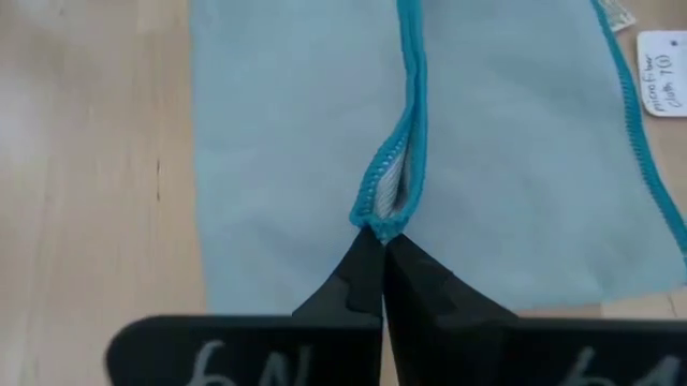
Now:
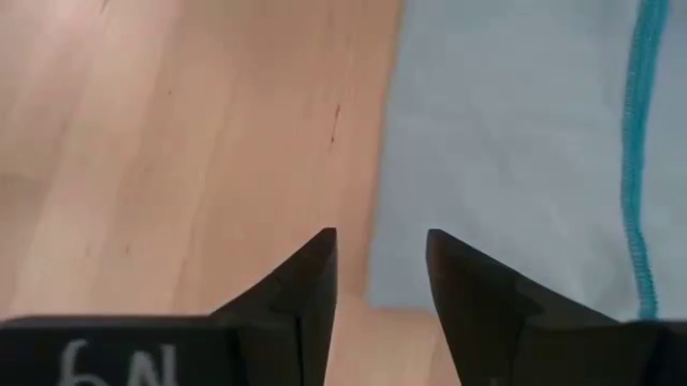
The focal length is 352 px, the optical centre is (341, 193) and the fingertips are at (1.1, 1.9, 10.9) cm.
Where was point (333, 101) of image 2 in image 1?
[151, 158]
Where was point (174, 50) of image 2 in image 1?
out of view
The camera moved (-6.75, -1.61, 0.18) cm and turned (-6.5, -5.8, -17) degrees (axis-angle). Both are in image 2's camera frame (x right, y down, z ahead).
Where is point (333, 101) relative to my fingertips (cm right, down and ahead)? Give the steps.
Same point in image 1: (151, 158)
Lens distortion: small
Without the rotation = (151, 158) rotated by (6.5, 5.8, 17) degrees = (214, 72)
Parallax in x = 214 - 333 = -119 px
Pixels from centre = 214 - 341 = -127 px
Depth = (focal length × move right - pixels from centre × move ahead) / parallax = (352 × (-6.75) - (-127) × 0.18) / (-119) = (-2376 - (-22.86)) / (-119) = -2353.14 / (-119) = 19.8 cm
Right of the camera = (x - centre x) × depth / focal length = (333 - 341) × 19.8 / 352 = -0.5 cm
Down from the camera = (y - centre y) × depth / focal length = (101 - 193) × 19.8 / 352 = -5.2 cm
From the fingertips = (right, down, depth) - fingertips = (-0.5, -5.2, 19.8) - (1.1, 1.9, 10.9) = (-1.6, -7.1, 8.9) cm
If I closed now, would that point be between the fingertips? no
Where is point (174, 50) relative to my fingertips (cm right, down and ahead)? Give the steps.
Same point in image 1: out of view, so can't triangulate
Estimated depth ≈ 20.7 cm
Right of the camera = (x - centre x) × depth / focal length = (174 - 341) × 20.7 / 352 = -9.8 cm
Down from the camera = (y - centre y) × depth / focal length = (50 - 193) × 20.7 / 352 = -8.4 cm
From the fingertips = (right, down, depth) - fingertips = (-9.8, -8.4, 20.7) - (1.1, 1.9, 10.9) = (-10.9, -10.3, 9.8) cm
If I closed now, would that point be between the fingertips? no
